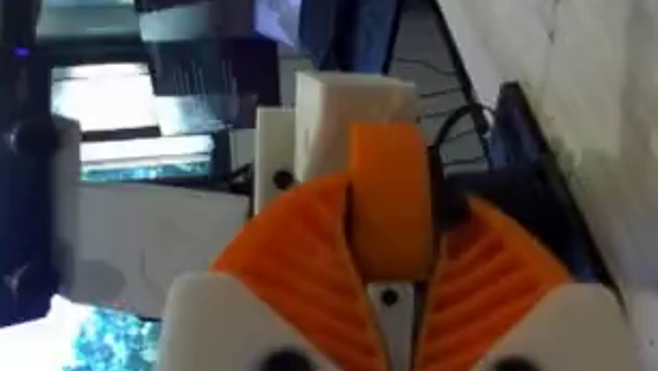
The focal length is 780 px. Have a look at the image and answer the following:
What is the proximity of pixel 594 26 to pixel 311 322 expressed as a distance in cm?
33.0

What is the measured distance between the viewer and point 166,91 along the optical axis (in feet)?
6.806

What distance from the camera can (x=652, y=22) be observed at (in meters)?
0.360

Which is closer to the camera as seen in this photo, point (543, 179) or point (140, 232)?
point (140, 232)

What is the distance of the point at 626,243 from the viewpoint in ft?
1.338

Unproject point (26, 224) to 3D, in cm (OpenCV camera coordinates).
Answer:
(-13.2, 1.7, 35.7)

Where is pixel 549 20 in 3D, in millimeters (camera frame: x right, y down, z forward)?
(140, -104, 483)

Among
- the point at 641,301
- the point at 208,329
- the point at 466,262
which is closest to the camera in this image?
the point at 208,329

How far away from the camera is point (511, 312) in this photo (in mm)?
151

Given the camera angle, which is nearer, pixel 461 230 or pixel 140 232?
pixel 461 230

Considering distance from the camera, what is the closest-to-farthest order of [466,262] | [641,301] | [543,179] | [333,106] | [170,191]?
1. [466,262]
2. [333,106]
3. [170,191]
4. [641,301]
5. [543,179]

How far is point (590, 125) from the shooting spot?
43.7cm

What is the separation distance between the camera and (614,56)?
403 mm

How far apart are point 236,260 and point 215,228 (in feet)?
0.562

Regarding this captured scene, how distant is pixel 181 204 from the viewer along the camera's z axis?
33.8cm

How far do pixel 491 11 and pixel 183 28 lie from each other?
4.747 feet

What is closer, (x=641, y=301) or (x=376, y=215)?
(x=376, y=215)

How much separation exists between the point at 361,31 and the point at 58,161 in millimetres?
825

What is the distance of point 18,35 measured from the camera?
13.75 inches

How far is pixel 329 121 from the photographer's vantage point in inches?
9.86

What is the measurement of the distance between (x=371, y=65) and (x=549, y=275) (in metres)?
0.959

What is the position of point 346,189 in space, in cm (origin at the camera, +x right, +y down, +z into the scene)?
(0.4, 0.1, 17.7)

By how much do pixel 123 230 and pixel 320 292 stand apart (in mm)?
210
